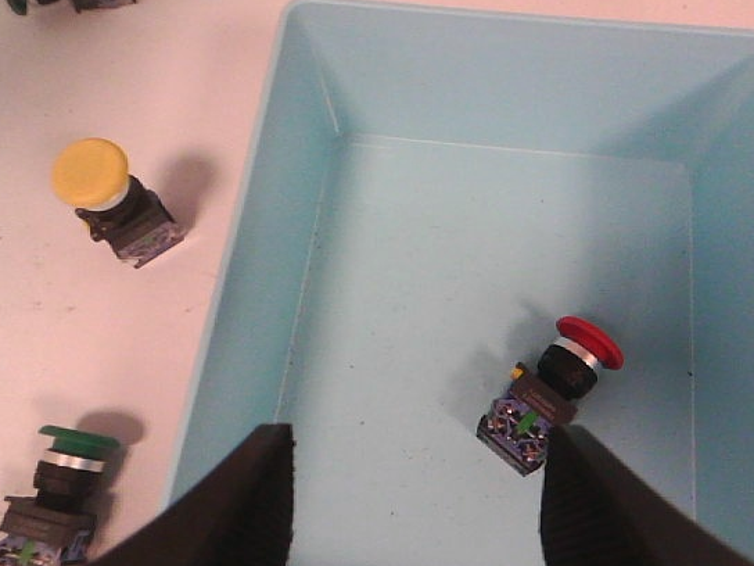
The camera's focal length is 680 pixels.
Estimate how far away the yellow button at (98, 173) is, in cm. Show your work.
Real size ≈ 3.6 cm
Edge pixels: (51, 173), (128, 173)
Apparent size = 128 - 51 = 77 px
Distance = focal length · real size / apparent size = 680 · 3.6 / 77 = 31.8 cm
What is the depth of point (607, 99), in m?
0.364
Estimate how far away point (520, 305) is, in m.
0.380
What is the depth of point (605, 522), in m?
0.087
